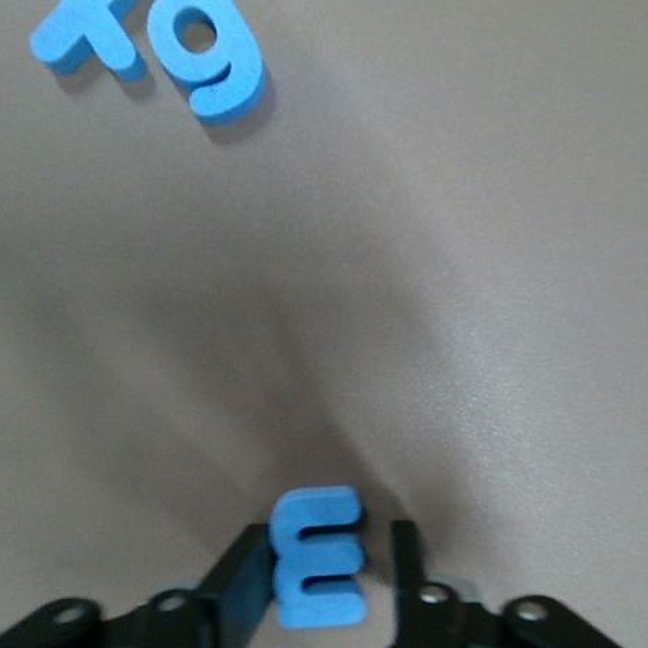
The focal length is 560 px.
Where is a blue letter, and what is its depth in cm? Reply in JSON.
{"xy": [225, 75], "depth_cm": 14.4}
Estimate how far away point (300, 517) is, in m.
0.148
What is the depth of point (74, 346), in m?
0.149
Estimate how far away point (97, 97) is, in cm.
14.6
